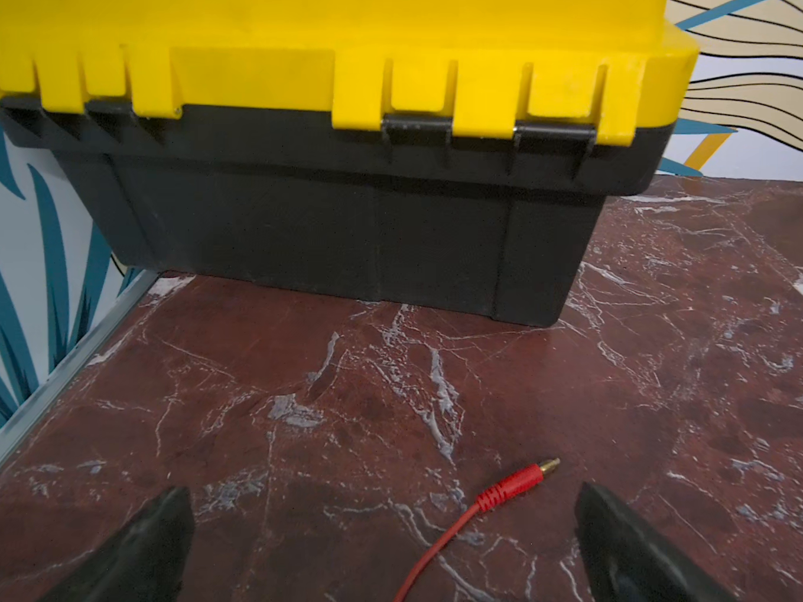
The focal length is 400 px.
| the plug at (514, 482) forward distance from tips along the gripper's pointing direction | 2.4 inches |
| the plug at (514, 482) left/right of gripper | Right |
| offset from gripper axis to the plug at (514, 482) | Right: 2.4 inches / down: 2.9 inches |
